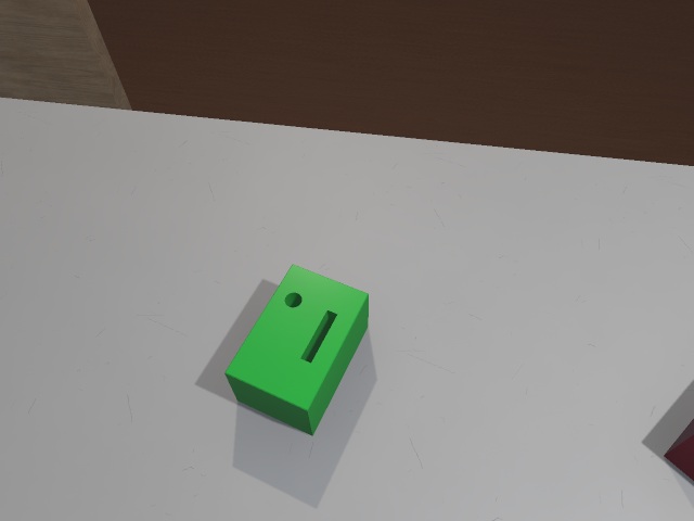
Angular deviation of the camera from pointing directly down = 34 degrees
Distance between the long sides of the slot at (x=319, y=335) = 0.7 centimetres
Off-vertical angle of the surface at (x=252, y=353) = 90 degrees
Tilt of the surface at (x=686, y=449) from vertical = 0 degrees
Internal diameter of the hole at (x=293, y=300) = 1.0 centimetres
